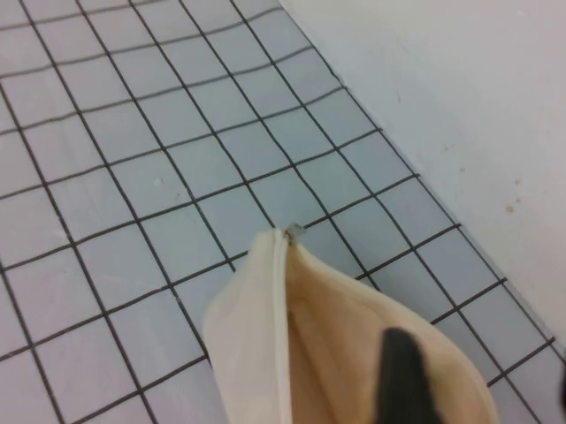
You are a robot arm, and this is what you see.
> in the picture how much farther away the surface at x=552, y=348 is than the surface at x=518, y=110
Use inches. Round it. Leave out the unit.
2
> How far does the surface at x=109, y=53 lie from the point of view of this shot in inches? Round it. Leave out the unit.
16
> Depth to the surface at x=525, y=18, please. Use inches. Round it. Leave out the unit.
11
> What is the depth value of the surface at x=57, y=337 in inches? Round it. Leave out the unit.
12
